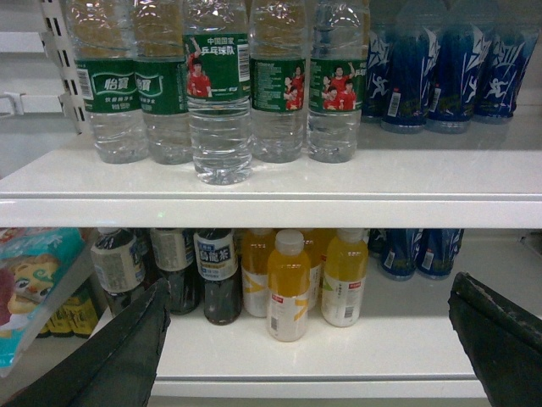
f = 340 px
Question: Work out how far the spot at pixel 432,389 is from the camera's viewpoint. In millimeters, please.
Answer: 498

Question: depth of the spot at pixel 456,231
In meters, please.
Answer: 0.629

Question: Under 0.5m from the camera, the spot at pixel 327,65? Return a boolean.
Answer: true

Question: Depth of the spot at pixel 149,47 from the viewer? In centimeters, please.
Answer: 34.7

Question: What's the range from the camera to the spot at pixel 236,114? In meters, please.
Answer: 0.327

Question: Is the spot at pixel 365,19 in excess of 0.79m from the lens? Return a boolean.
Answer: false

